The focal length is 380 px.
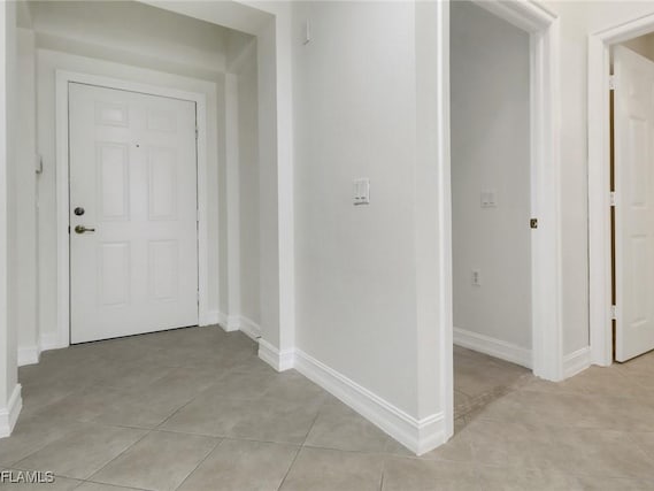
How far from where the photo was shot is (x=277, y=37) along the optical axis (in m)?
2.31

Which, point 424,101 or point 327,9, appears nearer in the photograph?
point 424,101

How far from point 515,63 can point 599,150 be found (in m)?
0.74

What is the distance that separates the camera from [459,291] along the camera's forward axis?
9.18ft

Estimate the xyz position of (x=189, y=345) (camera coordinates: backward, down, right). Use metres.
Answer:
(-2.86, 0.74, -1.01)

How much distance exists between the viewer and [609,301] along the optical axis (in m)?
2.30

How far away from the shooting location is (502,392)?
1955mm

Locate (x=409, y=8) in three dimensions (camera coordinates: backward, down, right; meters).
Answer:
(-1.46, -0.91, 0.32)

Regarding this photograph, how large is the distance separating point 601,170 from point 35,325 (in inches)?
147

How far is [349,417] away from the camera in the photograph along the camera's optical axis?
174 centimetres

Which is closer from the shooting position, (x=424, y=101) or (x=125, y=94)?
(x=424, y=101)

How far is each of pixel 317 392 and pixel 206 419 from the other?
22.0 inches

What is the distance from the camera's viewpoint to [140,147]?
10.3 feet

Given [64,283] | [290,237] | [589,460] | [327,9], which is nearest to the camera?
[589,460]

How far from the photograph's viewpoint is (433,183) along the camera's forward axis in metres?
1.52

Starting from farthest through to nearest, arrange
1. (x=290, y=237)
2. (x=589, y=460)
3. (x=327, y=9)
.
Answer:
(x=290, y=237) > (x=327, y=9) > (x=589, y=460)

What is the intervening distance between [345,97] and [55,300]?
8.37ft

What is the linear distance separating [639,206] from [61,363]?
3.88 meters

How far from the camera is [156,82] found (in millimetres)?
3207

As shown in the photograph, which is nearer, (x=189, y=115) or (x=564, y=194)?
(x=564, y=194)

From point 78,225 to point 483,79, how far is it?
3107mm

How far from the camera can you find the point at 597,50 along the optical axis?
7.40 ft

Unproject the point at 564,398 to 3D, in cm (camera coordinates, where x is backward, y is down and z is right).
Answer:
(-187, 77, 120)
